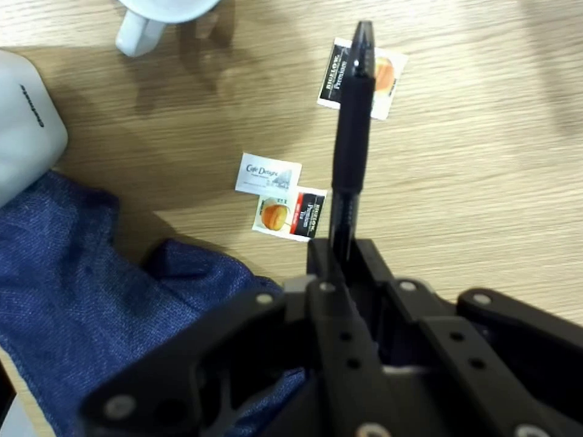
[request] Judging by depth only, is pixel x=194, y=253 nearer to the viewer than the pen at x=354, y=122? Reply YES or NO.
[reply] NO.
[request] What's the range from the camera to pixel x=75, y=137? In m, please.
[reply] Approx. 0.413 metres.
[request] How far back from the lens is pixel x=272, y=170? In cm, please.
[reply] Approx. 42.3 centimetres.
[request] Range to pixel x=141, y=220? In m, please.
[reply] Approx. 0.447 metres.
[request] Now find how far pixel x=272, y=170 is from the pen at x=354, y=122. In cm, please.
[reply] Approx. 28.2 centimetres.
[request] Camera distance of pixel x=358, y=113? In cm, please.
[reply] Approx. 14.3 centimetres.
